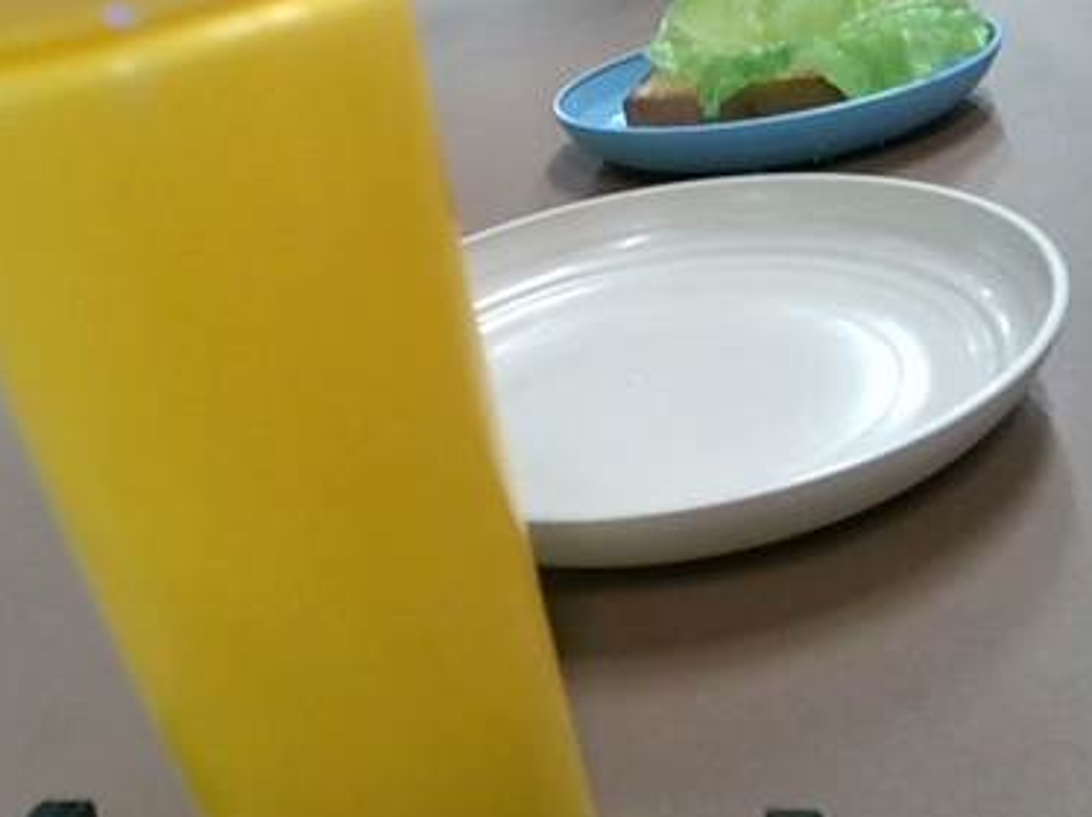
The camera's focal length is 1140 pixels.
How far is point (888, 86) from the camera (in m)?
0.453
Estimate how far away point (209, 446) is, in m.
0.094
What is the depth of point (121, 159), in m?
0.081
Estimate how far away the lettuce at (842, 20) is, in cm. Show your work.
True size: about 14.1 cm
Endpoints: (650, 45), (970, 5)
Size in the image = sqrt((970 - 650)^2 + (45 - 5)^2) = 322 px
Distance from the camera = focal length * true size / size in the image = 1140 * 14.1 / 322 = 49.9 cm
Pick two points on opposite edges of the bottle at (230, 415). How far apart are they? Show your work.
True size: about 4.2 cm
Endpoints: (52, 500), (468, 304)
Size in the image = sqrt((468 - 52)^2 + (500 - 304)^2) = 460 px
